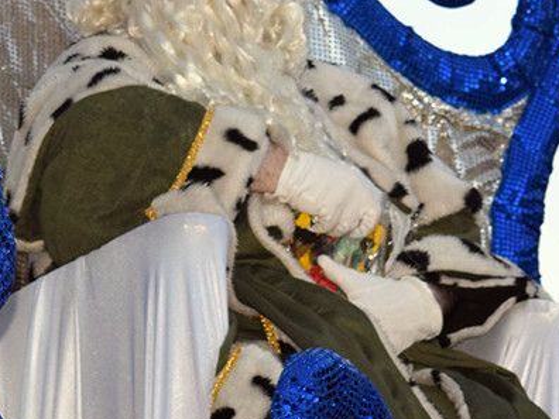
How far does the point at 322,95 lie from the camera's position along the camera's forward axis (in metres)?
4.85

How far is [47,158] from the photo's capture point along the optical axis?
4246 mm

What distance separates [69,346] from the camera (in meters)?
3.99

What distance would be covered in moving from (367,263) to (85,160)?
2.41 ft

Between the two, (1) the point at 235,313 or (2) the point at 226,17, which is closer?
(1) the point at 235,313

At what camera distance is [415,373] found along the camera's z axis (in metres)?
4.22

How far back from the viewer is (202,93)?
14.8 feet

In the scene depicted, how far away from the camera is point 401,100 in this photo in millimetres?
5279

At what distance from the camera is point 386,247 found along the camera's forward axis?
15.1 feet

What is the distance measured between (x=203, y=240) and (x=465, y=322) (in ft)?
2.66

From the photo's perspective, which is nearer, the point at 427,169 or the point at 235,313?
the point at 235,313

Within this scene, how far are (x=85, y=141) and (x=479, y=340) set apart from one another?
3.20 ft

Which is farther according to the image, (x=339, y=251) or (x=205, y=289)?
(x=339, y=251)

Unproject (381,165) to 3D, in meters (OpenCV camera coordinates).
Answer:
(0.23, -0.10, 4.72)

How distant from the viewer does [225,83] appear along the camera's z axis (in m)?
4.62

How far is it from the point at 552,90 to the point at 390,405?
1835 millimetres

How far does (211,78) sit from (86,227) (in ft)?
2.21

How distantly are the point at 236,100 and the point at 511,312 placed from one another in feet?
2.49

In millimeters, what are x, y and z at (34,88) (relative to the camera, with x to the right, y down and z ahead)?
(-521, -259, 4484)

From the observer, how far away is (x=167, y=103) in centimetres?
422

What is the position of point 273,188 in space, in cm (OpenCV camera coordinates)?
(-1, -4, 428)
